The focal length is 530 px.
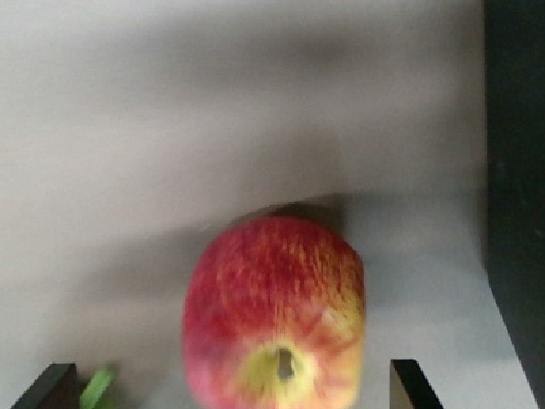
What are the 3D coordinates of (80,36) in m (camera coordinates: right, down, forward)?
(-0.068, -0.060, 0.182)

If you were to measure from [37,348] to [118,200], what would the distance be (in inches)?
3.66

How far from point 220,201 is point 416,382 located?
10.6 cm

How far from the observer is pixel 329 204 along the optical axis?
0.696 feet

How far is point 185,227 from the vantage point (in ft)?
0.715

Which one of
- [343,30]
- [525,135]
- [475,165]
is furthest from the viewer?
[475,165]

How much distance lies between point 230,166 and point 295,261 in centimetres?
5.4

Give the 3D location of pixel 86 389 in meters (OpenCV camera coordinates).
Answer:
(-0.086, 0.085, 0.247)

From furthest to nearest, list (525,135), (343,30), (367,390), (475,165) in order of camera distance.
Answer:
(367,390)
(475,165)
(343,30)
(525,135)

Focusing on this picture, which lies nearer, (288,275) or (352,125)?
(288,275)

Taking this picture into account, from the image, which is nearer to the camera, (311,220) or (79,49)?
(79,49)

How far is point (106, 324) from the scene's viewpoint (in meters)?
0.243

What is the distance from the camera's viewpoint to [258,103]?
0.633ft

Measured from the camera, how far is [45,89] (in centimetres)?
19.1

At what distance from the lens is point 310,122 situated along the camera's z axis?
19.6 cm

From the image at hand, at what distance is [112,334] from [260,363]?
0.107 meters

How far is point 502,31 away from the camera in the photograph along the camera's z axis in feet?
0.522

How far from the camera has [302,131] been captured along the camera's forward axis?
0.197 m

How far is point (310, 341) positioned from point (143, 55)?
113mm

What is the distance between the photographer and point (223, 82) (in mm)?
189

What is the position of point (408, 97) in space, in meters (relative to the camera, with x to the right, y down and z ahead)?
(0.050, -0.039, 0.191)

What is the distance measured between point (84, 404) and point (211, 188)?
0.119 meters

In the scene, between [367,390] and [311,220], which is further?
[367,390]
